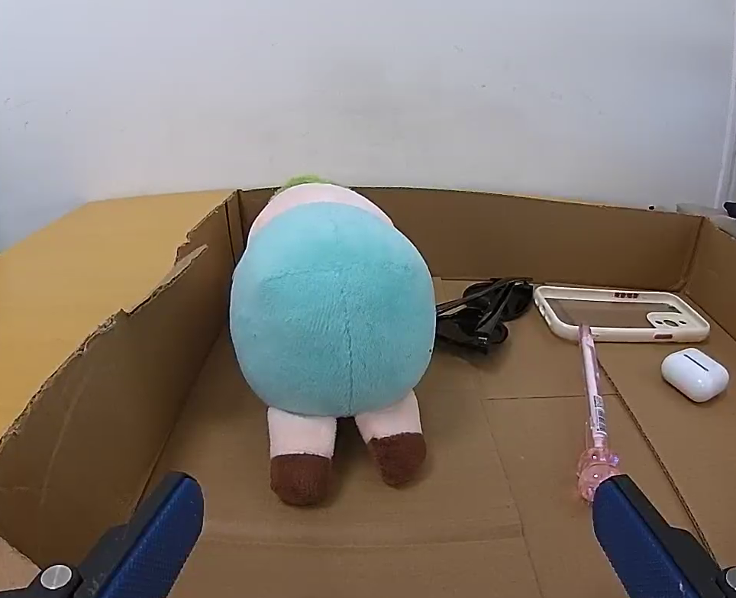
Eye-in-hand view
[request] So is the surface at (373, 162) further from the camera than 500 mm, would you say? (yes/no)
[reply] Yes
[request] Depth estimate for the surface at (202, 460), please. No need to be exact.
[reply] Approximately 202 mm.
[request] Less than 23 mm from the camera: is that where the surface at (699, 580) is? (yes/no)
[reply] No
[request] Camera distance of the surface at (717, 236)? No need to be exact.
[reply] 343 mm or so.
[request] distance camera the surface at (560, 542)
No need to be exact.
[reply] Its depth is about 160 mm.
